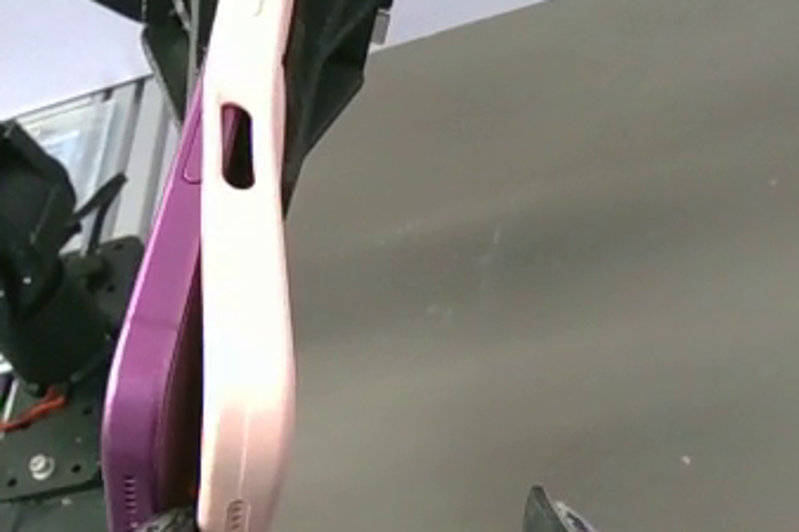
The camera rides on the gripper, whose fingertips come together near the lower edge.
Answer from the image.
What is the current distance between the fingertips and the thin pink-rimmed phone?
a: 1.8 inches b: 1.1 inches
a
